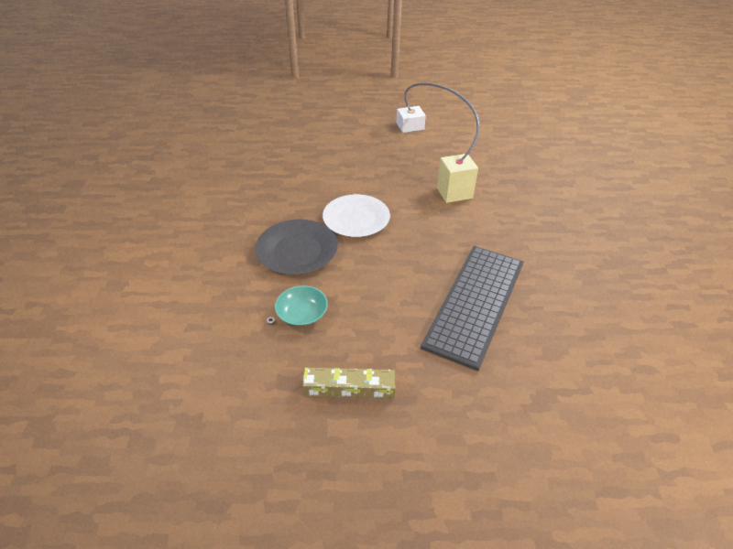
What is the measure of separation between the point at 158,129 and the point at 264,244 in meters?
0.723

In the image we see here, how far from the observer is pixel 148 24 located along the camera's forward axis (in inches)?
95.92

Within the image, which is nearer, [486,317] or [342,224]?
[486,317]

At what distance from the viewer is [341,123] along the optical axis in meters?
1.834

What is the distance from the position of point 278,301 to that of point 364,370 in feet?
0.895

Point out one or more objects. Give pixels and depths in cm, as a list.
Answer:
- plate (296,246): 138.4 cm
- keyboard (473,308): 122.2 cm
- box (349,382): 105.7 cm

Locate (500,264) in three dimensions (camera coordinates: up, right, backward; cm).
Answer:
(2.3, 32.8, -132.5)

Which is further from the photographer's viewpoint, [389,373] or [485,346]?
[485,346]

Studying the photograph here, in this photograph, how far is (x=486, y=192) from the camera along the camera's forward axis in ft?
5.125

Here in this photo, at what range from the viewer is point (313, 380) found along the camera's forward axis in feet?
3.480

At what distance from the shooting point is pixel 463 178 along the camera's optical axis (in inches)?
58.25

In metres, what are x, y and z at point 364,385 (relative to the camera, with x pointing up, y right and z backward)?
(-0.216, -0.004, -1.053)

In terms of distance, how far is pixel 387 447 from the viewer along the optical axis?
3.281 ft

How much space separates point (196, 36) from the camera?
2.346 m

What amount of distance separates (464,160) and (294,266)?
0.557 metres

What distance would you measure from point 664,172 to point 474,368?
39.18 inches

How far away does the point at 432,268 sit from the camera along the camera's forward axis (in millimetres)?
1338

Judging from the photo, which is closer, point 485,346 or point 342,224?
point 485,346
